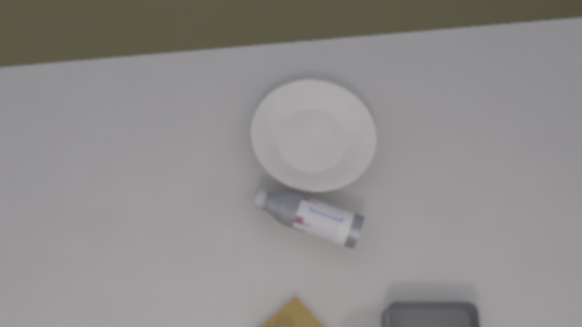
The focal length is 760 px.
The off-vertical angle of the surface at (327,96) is 62 deg.
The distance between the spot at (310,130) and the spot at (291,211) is 0.163 metres.
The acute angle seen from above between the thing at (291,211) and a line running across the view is 18 deg.
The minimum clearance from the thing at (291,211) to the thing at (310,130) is 0.011 metres.
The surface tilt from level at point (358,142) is 26 deg.
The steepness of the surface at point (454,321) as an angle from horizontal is 0 deg.
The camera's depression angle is 63 deg.
